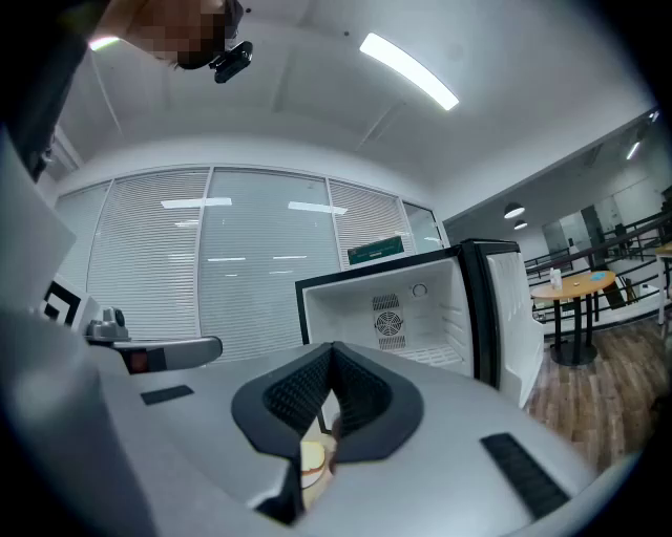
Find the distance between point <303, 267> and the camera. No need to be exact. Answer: Around 1.2 metres.
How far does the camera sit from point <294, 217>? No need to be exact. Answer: Around 1.3 metres.
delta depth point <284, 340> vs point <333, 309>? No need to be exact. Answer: Around 0.5 metres.
